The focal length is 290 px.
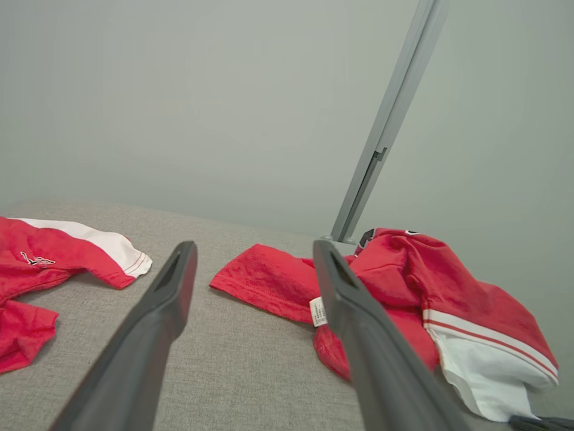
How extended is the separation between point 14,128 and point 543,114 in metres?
1.270

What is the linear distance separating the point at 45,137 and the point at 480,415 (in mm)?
906

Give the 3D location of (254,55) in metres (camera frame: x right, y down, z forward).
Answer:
(-0.070, -0.338, 0.627)

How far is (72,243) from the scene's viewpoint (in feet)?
0.968

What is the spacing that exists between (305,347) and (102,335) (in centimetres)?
18.2

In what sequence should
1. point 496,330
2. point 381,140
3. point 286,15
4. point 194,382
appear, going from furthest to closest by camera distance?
point 381,140
point 286,15
point 496,330
point 194,382

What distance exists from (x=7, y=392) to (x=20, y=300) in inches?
3.62

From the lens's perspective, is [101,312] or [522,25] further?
[522,25]

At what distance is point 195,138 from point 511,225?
919 mm

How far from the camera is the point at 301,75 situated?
65.8cm

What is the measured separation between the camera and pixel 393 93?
702 mm

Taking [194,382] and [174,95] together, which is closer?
[194,382]

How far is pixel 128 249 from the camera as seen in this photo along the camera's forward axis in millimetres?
313

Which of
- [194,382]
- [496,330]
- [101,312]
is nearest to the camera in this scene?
[194,382]

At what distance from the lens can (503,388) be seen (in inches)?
11.76

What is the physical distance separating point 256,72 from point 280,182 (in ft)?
0.848

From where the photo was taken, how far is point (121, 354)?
61 millimetres

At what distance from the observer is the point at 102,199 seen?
0.715 metres

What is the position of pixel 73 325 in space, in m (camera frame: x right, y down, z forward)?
(-0.184, 0.095, 0.231)

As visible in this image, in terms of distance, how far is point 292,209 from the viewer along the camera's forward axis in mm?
796

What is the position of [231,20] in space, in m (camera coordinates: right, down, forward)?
(-0.112, -0.395, 0.594)

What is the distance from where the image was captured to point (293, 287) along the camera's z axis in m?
0.306
